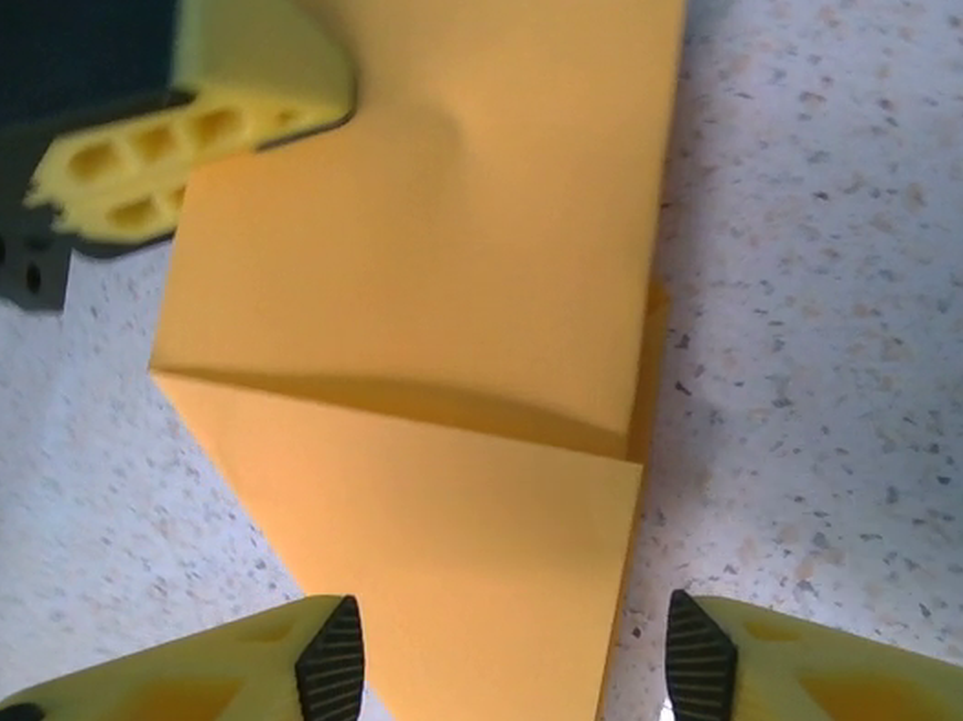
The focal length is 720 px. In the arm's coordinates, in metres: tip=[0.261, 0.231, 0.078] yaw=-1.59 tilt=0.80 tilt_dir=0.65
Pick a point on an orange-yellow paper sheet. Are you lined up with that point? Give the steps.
Orange-yellow paper sheet: pixel (401, 339)
Going straight down, the gripper lands at: (693, 566)
Gap right in the image ≈ -0.044 m
Gap up in the image ≈ 0.047 m
Image right, in the arm's axes = (cos(yaw), sin(yaw)) = (cos(-1.59), sin(-1.59)) = (-0.019, -1.000)
Image up, in the arm's axes = (-sin(yaw), cos(yaw)) = (1.000, -0.019)
Move = gap right × image right + gap up × image up = -0.044 × (-0.019, -1.000) + 0.047 × (1.000, -0.019) = (0.048, 0.043) m
Target = tip + move = (0.261, 0.231) + (0.048, 0.043) = (0.309, 0.274) m
Length of the move = √(0.048² + 0.043²) = 0.064 m
Lined up (within 0.02 m)? 0.064 ≥ 0.02, so no
